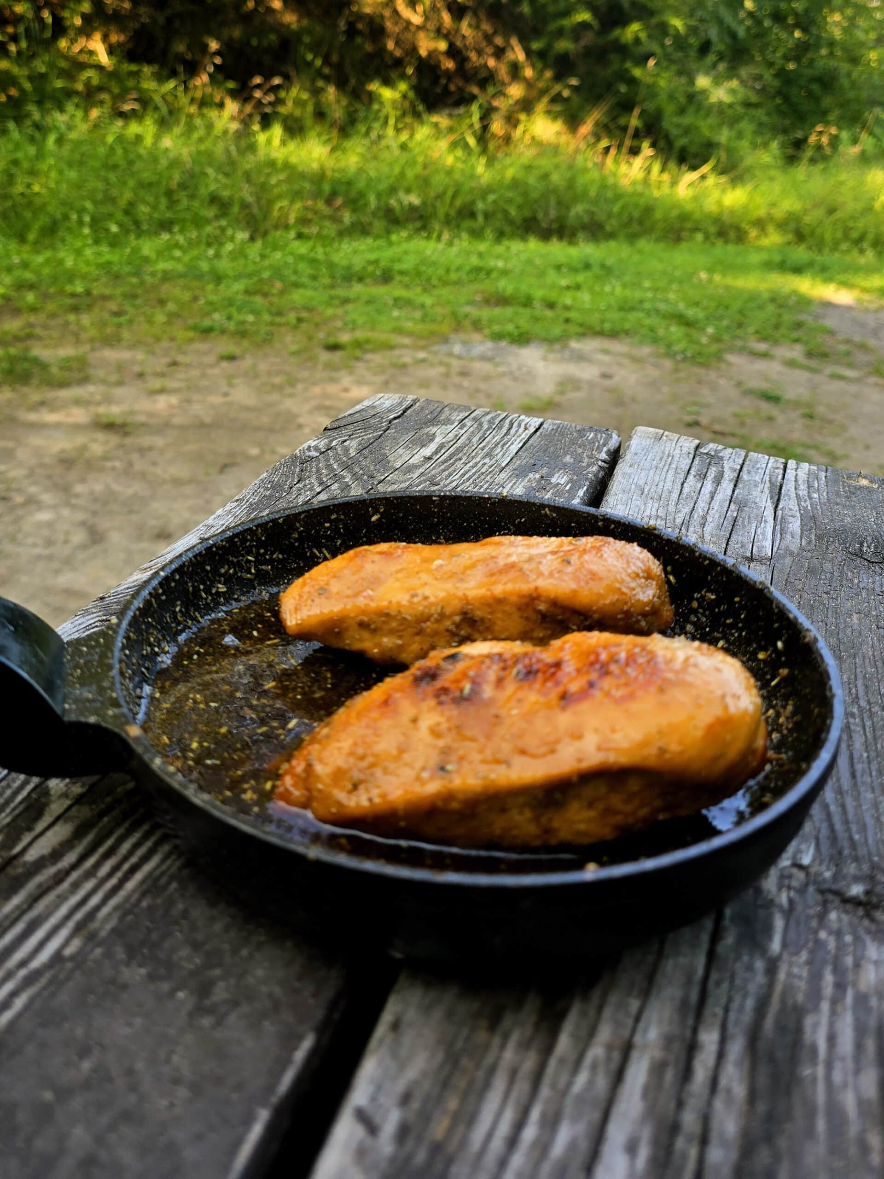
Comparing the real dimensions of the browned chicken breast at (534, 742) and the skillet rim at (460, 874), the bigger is the skillet rim.
